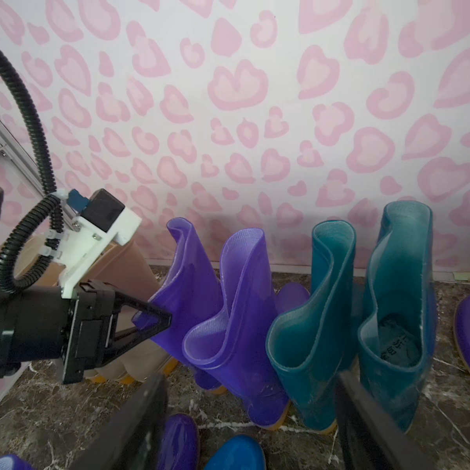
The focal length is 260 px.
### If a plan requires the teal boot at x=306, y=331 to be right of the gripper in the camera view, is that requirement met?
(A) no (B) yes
B

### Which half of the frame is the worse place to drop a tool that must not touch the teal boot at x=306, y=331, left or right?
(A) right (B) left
A

